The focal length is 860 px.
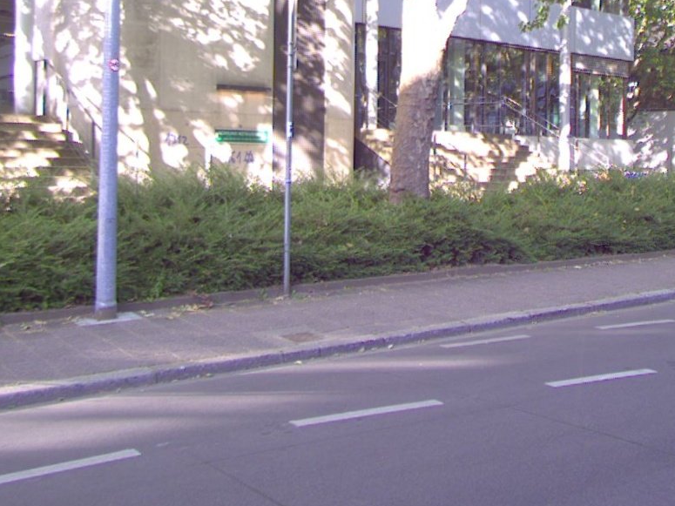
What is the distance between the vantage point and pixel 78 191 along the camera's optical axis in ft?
32.1

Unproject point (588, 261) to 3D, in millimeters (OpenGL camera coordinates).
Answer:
(3663, -124, -12447)

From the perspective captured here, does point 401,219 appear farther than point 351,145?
No

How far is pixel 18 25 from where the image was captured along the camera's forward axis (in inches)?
645

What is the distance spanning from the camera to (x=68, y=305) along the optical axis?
27.2 ft

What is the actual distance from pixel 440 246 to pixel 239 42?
8.64 m

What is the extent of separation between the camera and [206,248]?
30.1 ft

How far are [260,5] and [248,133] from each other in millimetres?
2635

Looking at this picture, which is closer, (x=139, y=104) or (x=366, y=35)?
(x=139, y=104)

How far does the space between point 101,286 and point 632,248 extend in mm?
8534

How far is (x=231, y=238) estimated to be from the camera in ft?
31.3

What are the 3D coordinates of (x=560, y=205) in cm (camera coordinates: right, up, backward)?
(341, 69, -1299)

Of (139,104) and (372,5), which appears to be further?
(372,5)

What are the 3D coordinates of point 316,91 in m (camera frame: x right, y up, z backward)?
(-0.45, 3.45, -19.15)

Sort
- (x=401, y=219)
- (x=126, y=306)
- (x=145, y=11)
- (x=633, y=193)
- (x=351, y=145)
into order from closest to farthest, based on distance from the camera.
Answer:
1. (x=126, y=306)
2. (x=401, y=219)
3. (x=633, y=193)
4. (x=145, y=11)
5. (x=351, y=145)

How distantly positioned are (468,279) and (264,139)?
885cm

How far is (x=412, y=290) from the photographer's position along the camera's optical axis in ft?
32.2

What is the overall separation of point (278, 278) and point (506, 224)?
4.04 meters

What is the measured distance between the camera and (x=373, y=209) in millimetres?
11175

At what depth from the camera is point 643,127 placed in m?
43.5

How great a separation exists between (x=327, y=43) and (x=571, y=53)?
50.8ft

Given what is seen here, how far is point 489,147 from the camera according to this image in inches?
869

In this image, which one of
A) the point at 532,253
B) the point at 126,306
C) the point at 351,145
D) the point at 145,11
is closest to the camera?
the point at 126,306
